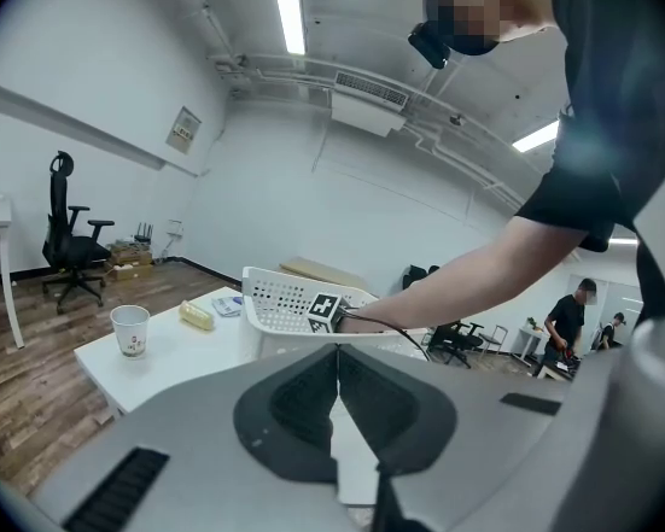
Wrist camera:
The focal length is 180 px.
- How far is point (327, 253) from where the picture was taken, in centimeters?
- 268.9 cm from the camera.
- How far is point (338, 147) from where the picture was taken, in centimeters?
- 246.7 cm from the camera.
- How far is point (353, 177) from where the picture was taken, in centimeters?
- 253.5 cm from the camera.
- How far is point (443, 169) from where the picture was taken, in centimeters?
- 250.7 cm from the camera.
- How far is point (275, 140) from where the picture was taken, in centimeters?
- 243.0 cm from the camera.
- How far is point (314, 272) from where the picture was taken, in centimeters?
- 194.2 cm from the camera.
